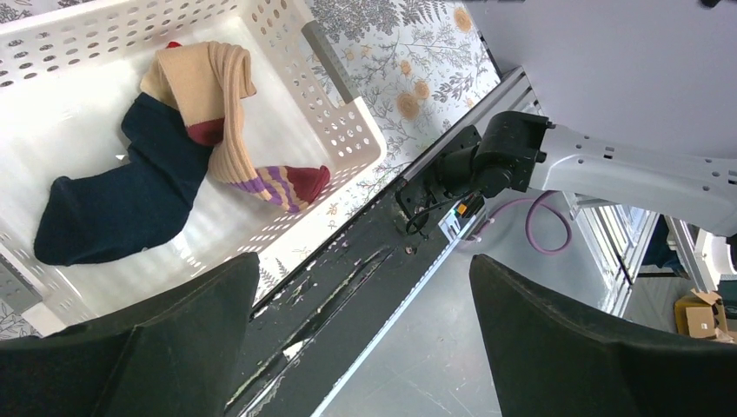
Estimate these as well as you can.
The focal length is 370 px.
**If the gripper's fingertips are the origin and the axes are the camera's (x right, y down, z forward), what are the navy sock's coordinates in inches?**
-7.2, -0.7, 4.7

